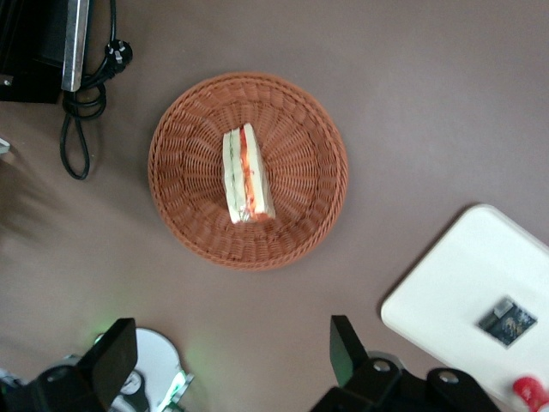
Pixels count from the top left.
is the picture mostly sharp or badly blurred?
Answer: mostly sharp
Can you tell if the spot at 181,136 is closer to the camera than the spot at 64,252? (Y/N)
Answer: Y
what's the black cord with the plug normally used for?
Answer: it's used to connect a device to electrical power.
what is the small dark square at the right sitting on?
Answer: the white board-like surface
